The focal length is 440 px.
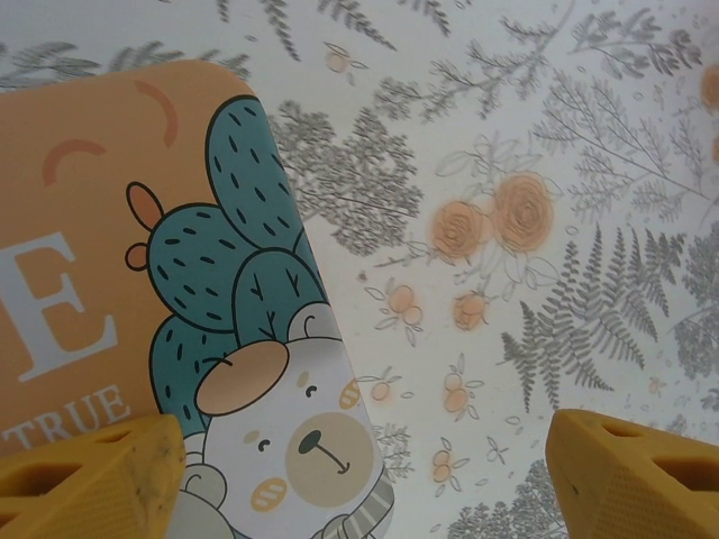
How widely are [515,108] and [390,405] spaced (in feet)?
0.507

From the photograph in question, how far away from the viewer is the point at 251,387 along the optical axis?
3.90 inches

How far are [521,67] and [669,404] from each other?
239 millimetres

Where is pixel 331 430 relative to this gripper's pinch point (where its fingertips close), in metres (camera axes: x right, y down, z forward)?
(-0.007, 0.005, 0.015)

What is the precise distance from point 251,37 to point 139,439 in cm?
14.3

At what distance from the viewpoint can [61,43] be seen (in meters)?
0.139

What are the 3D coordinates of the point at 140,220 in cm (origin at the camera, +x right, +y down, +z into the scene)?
(-4.1, -1.0, 8.5)

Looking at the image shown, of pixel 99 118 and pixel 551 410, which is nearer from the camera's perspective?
pixel 99 118

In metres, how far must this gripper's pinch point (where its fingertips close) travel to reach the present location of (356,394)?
0.018

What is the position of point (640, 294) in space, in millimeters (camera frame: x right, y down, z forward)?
(175, 15, 268)

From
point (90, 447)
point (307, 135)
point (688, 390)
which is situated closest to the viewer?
point (90, 447)

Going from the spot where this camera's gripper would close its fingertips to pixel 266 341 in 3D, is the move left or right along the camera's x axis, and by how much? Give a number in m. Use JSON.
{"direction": "left", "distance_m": 0.022}

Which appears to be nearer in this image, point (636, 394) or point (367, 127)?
point (367, 127)

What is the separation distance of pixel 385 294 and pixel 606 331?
0.150 m

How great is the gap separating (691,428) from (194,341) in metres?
0.353

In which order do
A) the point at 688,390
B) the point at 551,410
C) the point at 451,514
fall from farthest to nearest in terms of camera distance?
the point at 688,390 → the point at 551,410 → the point at 451,514

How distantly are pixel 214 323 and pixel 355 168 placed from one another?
10.9 cm

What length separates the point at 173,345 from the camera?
9.0 cm

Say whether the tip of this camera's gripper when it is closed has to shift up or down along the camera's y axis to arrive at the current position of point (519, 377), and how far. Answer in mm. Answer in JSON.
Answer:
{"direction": "down", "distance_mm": 22}

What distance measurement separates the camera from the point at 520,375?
0.233 metres

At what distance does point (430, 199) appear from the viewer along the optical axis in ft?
0.656

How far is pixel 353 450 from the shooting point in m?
0.112

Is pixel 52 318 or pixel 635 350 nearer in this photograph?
pixel 52 318

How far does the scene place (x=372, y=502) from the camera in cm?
11.6

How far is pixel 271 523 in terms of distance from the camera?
105 millimetres

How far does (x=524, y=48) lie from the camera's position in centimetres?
21.4

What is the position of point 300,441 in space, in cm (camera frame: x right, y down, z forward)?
(-1.3, 4.1, 10.6)
